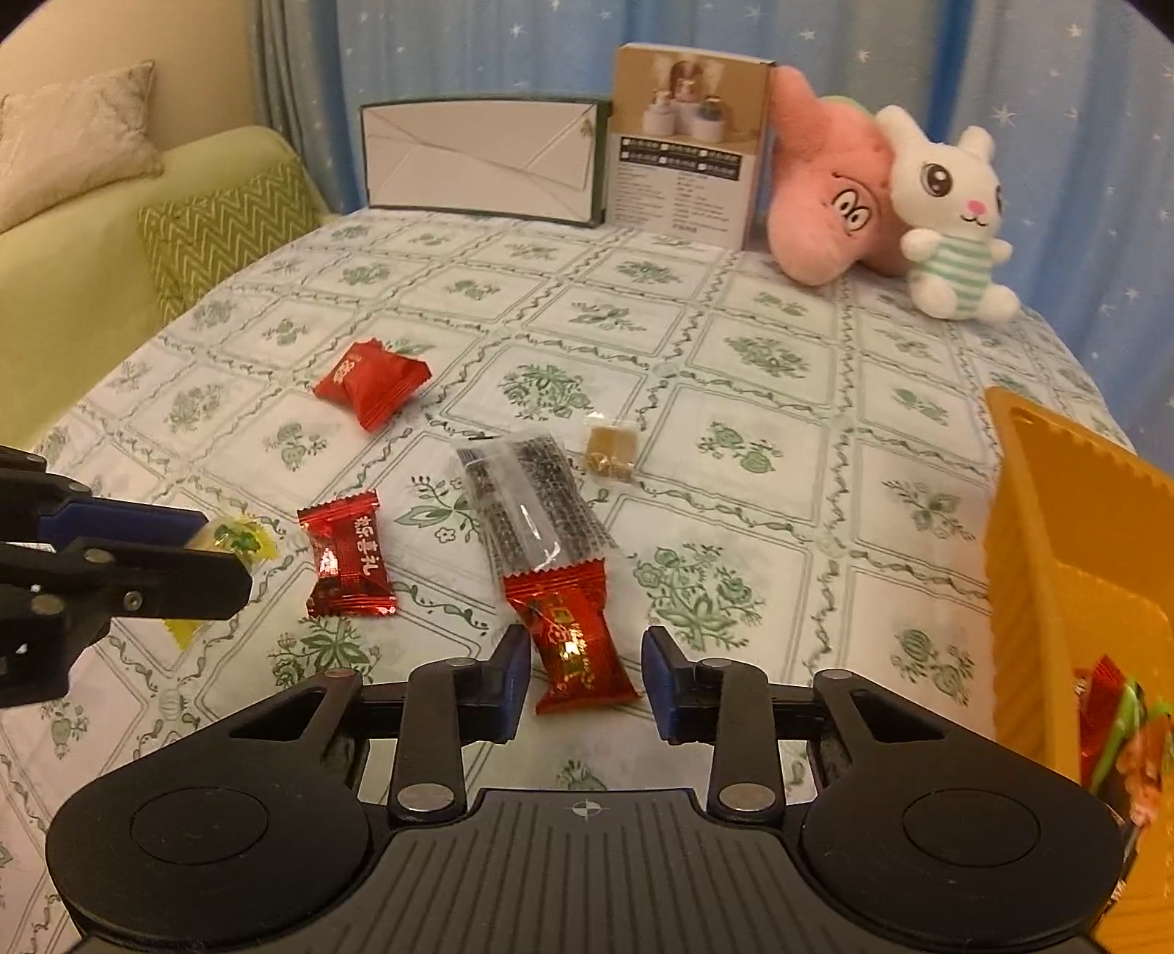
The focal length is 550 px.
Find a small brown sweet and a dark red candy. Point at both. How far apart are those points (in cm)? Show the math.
Small brown sweet: pixel (610, 447), depth ≈ 23.5 cm
Dark red candy: pixel (348, 558), depth ≈ 18.4 cm
Offset in the image plane ≈ 10.5 cm
Depth offset = 23.5 − 18.4 = 5.1 cm
Distance = √(offset in the image plane² + depth offset²) = √(10.5² + 5.1²) = 11.7 cm
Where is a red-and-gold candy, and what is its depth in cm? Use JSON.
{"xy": [569, 638], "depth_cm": 15.9}
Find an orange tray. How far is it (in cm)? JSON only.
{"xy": [1042, 558], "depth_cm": 12.7}
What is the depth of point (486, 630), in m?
0.182
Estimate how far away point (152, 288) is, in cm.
83.6
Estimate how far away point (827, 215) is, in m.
0.367
